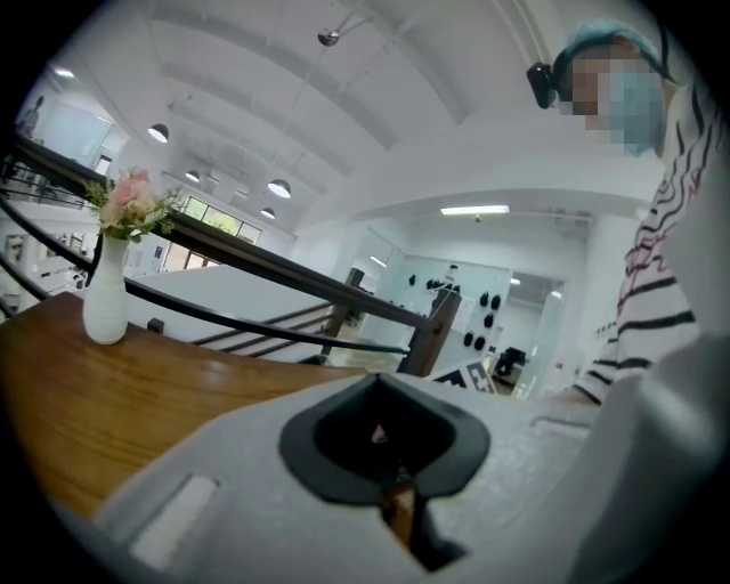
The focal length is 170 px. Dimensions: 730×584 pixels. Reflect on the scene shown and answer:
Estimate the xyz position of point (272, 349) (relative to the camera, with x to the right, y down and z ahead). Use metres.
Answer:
(-1.073, 0.630, 1.689)

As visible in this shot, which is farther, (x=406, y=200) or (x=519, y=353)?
(x=519, y=353)

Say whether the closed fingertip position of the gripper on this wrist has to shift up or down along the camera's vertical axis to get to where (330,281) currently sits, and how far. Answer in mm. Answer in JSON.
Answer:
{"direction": "up", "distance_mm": 104}

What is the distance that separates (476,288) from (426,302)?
4.262ft

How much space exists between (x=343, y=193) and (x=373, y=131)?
61.98 inches

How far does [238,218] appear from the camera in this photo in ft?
14.46

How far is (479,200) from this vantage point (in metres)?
1.53

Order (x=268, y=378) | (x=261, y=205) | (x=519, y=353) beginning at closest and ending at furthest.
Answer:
(x=268, y=378) → (x=519, y=353) → (x=261, y=205)

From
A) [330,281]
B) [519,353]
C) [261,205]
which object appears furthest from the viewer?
[261,205]

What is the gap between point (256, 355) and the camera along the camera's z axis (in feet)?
5.21

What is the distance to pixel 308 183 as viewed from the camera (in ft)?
15.31

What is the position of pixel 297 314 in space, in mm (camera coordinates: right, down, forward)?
(-906, 274, 2037)

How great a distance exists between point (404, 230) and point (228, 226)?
18.016ft

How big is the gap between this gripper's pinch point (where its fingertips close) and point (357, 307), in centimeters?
80.5

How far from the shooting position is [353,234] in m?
3.84

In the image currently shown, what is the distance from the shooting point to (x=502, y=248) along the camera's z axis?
3298mm

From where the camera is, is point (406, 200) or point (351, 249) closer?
point (406, 200)

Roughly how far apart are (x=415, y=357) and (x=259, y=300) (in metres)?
1.78

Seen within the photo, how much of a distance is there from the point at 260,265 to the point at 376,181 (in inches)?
123.09

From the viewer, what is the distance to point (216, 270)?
4.815ft

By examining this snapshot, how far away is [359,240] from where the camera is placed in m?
3.94

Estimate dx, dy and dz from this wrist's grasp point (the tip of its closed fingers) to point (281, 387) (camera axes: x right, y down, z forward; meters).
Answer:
(-0.300, 0.259, 0.378)

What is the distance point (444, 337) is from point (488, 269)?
3.04 meters

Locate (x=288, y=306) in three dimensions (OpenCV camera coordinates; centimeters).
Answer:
(-102.0, 17.4, 202.0)

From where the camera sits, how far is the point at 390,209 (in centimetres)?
251.7

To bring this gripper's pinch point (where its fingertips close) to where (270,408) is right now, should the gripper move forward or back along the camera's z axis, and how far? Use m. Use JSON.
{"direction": "back", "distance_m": 0.047}

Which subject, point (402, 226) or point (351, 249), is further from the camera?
point (402, 226)
